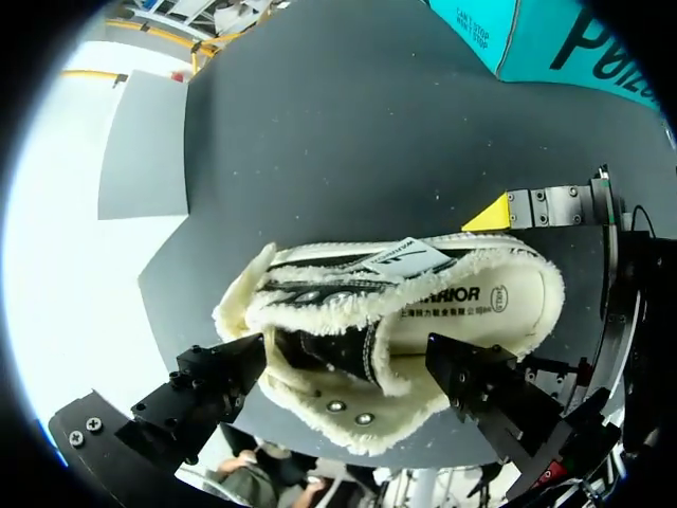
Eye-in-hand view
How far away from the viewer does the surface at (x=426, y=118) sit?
It's about 13.6 centimeters away.
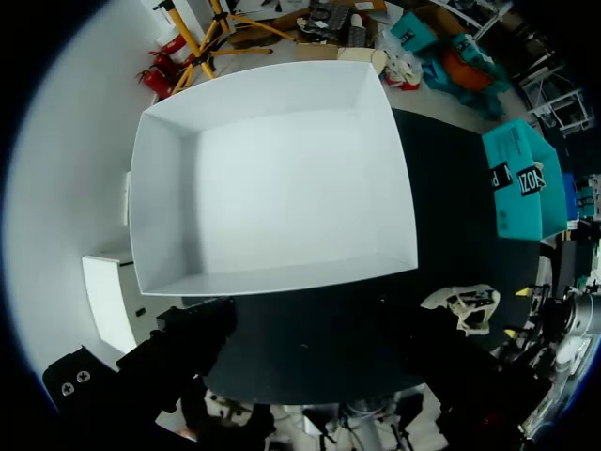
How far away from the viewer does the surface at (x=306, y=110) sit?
It's about 33.7 centimeters away.
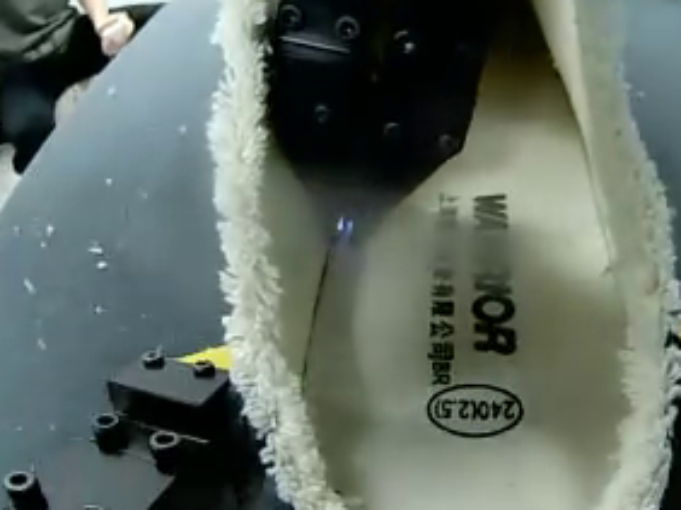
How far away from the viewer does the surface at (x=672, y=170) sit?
It's about 14.7 centimeters away.
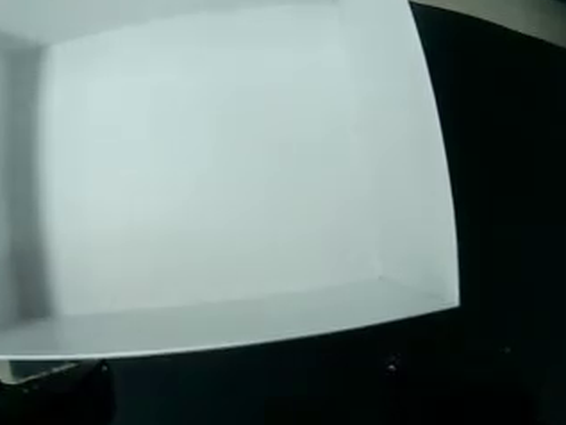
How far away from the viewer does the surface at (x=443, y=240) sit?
It's about 22.5 centimeters away.
